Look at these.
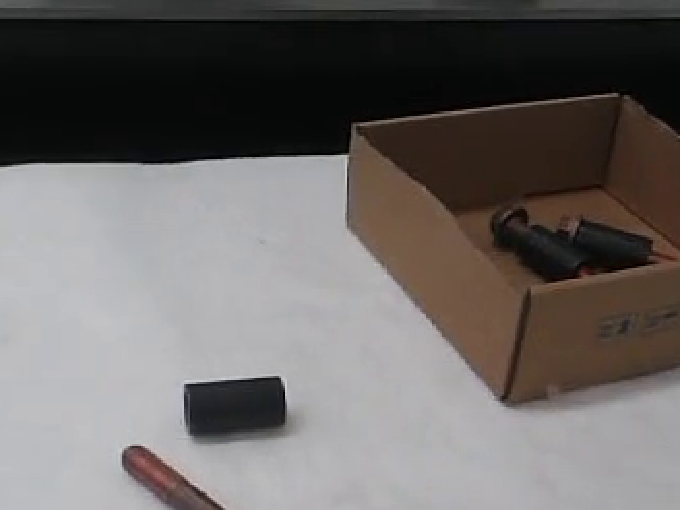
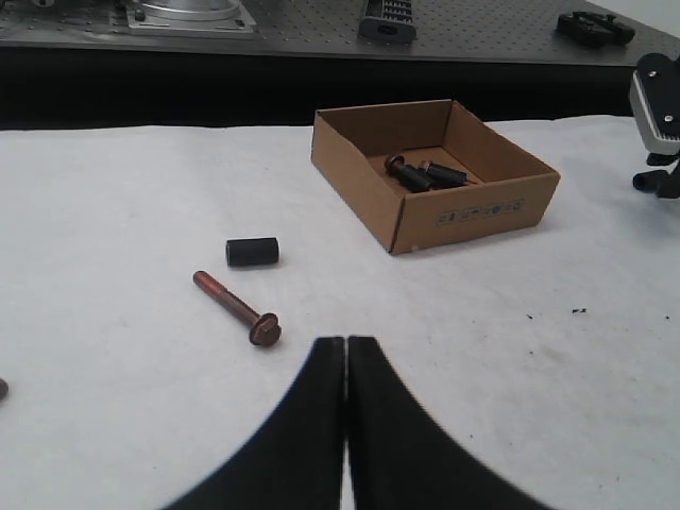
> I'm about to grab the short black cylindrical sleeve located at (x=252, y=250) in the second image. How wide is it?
About 1.8 cm, judging by the image.
